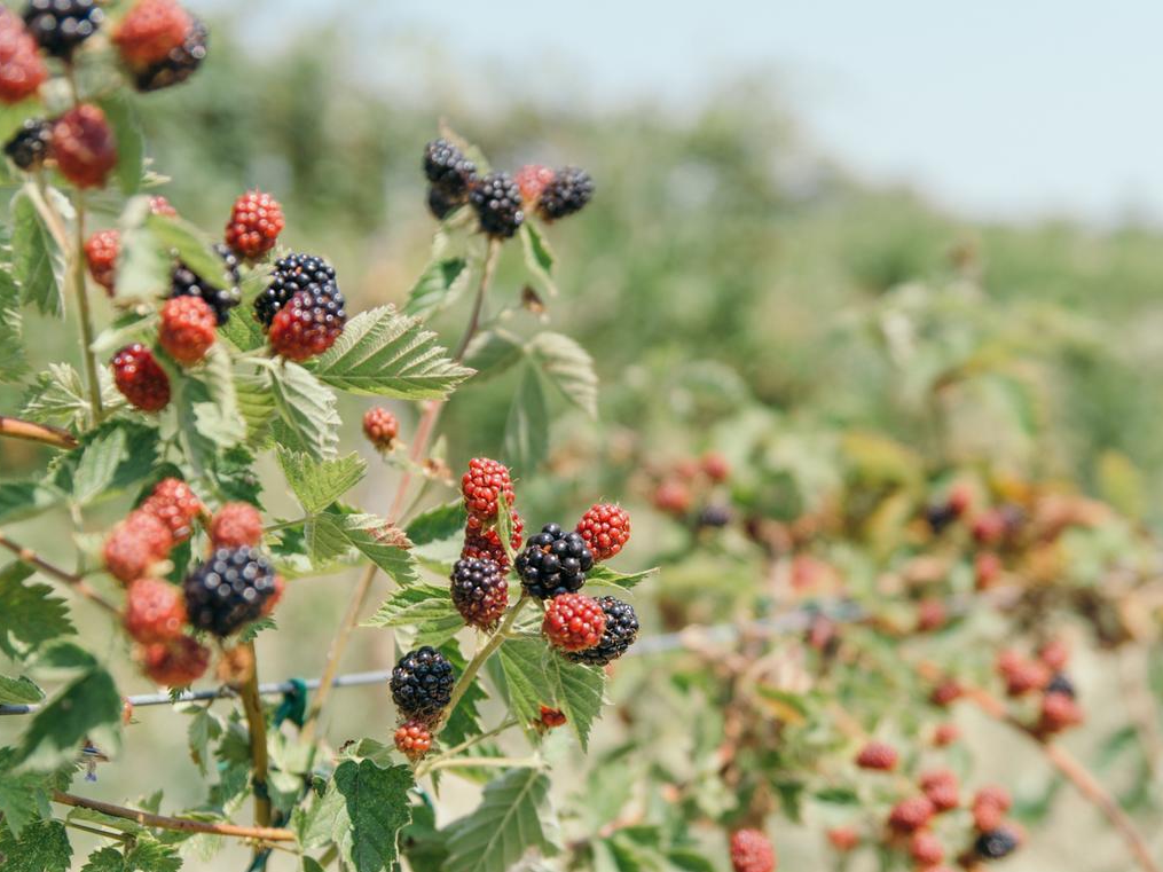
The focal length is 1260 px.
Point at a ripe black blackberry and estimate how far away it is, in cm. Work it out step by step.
Position in the image: (228, 589)
Edge pixels: (190, 621), (267, 558)
Span in the image = sqrt((267 - 190)^2 + (621 - 558)^2) = 99 px
True span ≈ 2.0 cm
Depth = focal length * true span / span in the image = 1260 * 2.0 / 99 = 25.5 cm
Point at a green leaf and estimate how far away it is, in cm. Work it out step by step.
Position in the image: (389, 359)
Edge pixels: (316, 359), (470, 371)
Span in the image = sqrt((470 - 316)^2 + (371 - 359)^2) = 154 px
True span ≈ 3.9 cm
Depth = focal length * true span / span in the image = 1260 * 3.9 / 154 = 31.9 cm
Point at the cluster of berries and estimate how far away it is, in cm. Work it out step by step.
Position in the image: (202, 588)
Edge pixels: (175, 688), (191, 491)
Span in the image = sqrt((191 - 175)^2 + (688 - 491)^2) = 198 px
True span ≈ 4.1 cm
Depth = focal length * true span / span in the image = 1260 * 4.1 / 198 = 26.1 cm
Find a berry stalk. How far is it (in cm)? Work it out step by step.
Position in the image: (487, 652)
Edge pixels: (447, 711), (527, 595)
Span in the image = sqrt((527 - 447)^2 + (711 - 595)^2) = 141 px
True span ≈ 3.5 cm
Depth = focal length * true span / span in the image = 1260 * 3.5 / 141 = 31.3 cm
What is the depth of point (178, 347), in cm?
27.1
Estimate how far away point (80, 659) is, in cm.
25.8
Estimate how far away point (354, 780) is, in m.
0.311
